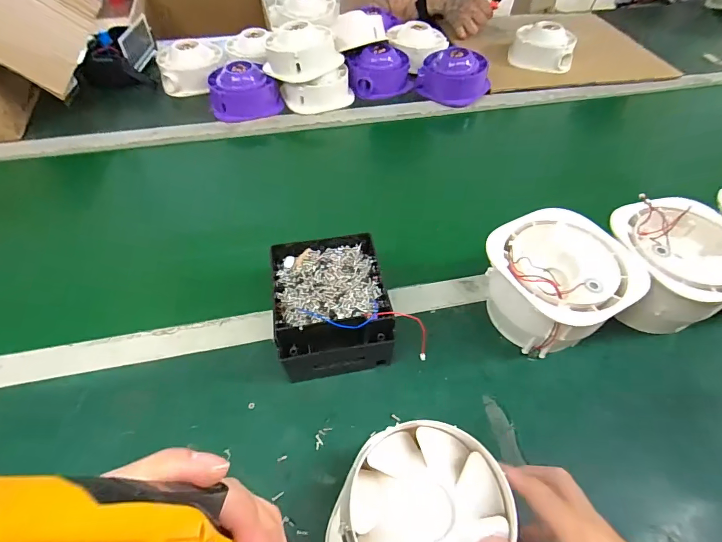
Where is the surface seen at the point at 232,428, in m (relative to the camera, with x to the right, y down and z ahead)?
(-0.127, 0.155, 0.387)

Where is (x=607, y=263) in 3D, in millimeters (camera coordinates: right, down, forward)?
(262, -8, 412)

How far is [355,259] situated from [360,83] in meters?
0.515

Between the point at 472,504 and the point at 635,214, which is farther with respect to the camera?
the point at 635,214

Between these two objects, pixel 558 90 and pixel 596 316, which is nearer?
pixel 596 316

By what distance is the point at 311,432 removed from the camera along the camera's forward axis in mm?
386

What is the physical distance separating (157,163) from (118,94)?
6.72 inches

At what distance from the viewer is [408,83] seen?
0.854 meters

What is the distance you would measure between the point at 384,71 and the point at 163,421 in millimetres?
741

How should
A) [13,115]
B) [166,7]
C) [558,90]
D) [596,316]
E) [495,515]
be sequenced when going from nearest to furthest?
[495,515] → [596,316] → [13,115] → [558,90] → [166,7]

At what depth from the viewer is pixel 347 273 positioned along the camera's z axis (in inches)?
16.79

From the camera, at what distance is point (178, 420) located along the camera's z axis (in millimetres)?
387

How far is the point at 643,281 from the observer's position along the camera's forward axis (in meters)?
0.393

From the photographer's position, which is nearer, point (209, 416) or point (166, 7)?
point (209, 416)

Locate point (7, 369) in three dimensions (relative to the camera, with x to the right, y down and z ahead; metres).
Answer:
(-0.381, 0.105, 0.421)

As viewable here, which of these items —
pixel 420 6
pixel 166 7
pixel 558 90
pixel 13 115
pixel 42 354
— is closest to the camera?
pixel 42 354

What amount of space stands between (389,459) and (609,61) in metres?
1.286

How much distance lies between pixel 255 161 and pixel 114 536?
0.840 m

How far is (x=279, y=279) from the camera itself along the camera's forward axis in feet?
1.423

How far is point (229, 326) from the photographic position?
45.7cm

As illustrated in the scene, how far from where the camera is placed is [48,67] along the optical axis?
0.670 meters

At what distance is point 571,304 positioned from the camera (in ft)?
1.246

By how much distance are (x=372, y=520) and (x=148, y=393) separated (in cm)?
25.7
